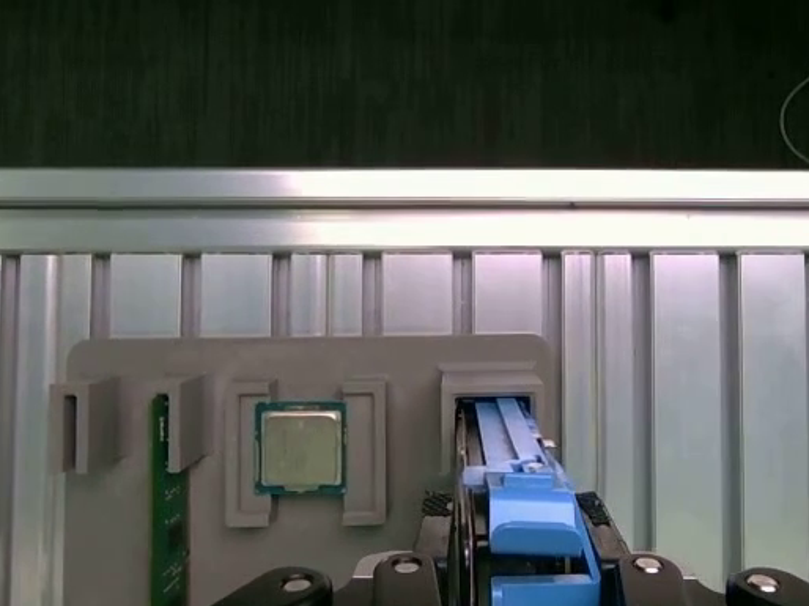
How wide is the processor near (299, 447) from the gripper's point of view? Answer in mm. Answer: 36 millimeters.
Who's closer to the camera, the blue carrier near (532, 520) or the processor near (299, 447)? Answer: The blue carrier.
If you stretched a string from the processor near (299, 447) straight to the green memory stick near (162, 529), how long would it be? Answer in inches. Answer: 2.3 inches.
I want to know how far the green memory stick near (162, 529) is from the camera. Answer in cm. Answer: 23.9 centimeters.
